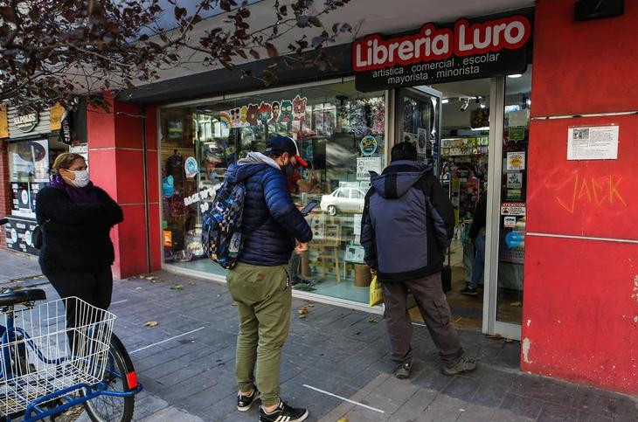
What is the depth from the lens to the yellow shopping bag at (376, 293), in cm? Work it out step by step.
Edges: (375, 274), (375, 306)
Real size across the line of sight: about 32.2 cm
Size in the image = 306 - 274 = 32 px
Focal length: about 450 px
Distance = focal length * real size / size in the image = 450 * 32.2 / 32 = 452.8 cm
